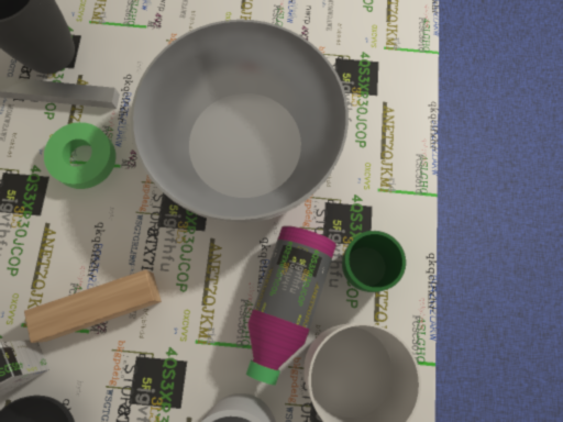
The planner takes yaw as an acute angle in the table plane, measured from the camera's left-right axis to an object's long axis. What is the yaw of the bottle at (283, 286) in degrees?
approximately 71°
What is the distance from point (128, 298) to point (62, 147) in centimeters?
approximately 18.4 cm
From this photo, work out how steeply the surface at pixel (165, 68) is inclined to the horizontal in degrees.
approximately 79°
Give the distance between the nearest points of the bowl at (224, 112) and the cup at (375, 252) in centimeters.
approximately 5.8 cm
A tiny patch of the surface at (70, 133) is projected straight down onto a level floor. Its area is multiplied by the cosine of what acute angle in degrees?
approximately 1°
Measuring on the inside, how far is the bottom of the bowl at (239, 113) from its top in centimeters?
approximately 7.6 cm
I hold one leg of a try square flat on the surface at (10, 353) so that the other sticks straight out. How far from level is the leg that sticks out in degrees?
approximately 1°
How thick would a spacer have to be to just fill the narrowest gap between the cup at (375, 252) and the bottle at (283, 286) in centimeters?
approximately 0.9 cm
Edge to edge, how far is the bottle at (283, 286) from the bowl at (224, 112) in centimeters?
approximately 1.2 cm
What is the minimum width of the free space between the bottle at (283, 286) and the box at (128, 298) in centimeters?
approximately 9.4 cm
